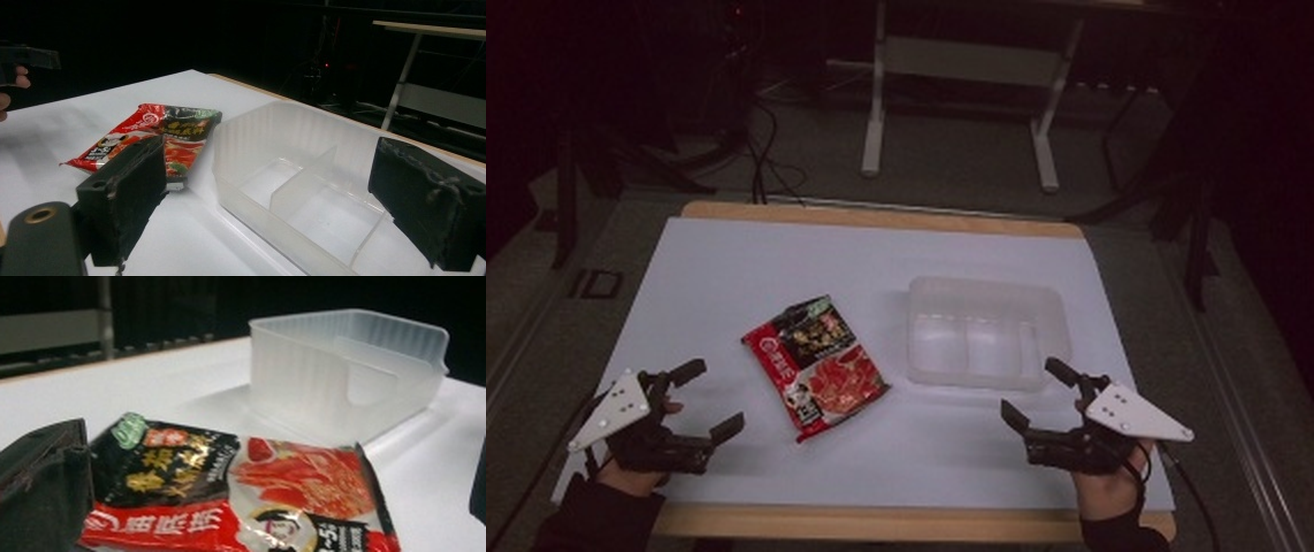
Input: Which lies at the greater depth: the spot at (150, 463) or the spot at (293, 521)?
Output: The spot at (150, 463).
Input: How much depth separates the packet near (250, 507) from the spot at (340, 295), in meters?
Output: 1.075 metres.
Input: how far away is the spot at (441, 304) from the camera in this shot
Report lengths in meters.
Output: 1.011 metres.
